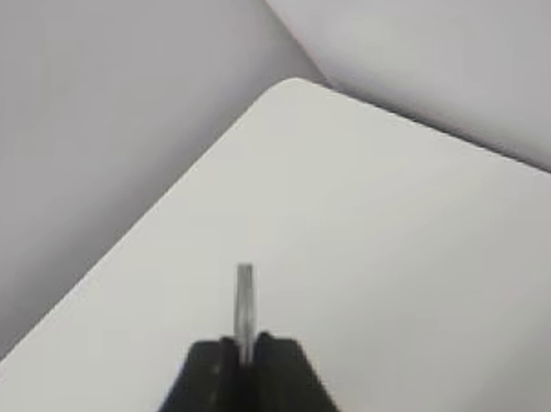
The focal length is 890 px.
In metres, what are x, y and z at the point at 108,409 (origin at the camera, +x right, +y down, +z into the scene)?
(-0.107, 0.131, 0.573)

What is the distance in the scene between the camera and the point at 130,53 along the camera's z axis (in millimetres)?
703

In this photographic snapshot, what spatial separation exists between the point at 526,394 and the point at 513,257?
3.10 inches

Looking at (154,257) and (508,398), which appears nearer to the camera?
(508,398)

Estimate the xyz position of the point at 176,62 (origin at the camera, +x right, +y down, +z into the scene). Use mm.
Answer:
(-80, -116, 720)

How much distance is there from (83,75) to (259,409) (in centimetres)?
62.8

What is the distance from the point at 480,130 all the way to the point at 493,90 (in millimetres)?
67

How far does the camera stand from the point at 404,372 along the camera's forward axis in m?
0.42

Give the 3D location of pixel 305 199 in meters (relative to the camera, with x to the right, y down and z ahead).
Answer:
(0.020, -0.004, 0.588)

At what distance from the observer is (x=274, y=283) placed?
1.792ft

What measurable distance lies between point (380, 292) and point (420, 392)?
0.253 ft

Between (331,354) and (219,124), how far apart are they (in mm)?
333

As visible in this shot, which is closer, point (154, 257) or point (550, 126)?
point (550, 126)

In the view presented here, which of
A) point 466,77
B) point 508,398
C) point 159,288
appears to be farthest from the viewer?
point 159,288

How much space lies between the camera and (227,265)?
597 millimetres

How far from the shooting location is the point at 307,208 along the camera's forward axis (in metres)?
0.58

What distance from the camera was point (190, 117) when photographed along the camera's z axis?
74.3cm

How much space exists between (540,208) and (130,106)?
38.1 cm

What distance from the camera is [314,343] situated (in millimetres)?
481

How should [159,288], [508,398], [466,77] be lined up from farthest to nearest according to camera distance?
[159,288] > [466,77] > [508,398]

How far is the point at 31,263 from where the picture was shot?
2.422ft

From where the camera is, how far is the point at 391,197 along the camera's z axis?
0.53 meters

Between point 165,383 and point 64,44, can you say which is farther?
point 64,44
